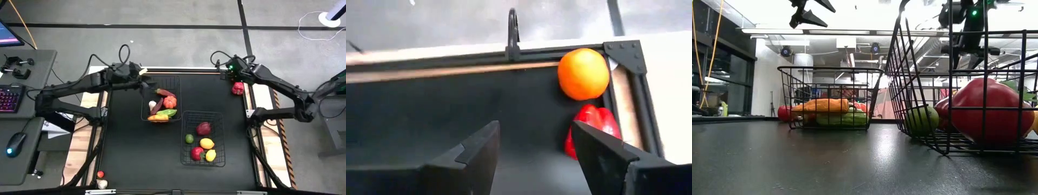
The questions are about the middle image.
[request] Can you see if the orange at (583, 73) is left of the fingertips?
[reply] No.
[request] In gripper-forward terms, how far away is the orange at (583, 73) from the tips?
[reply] Around 141 mm.
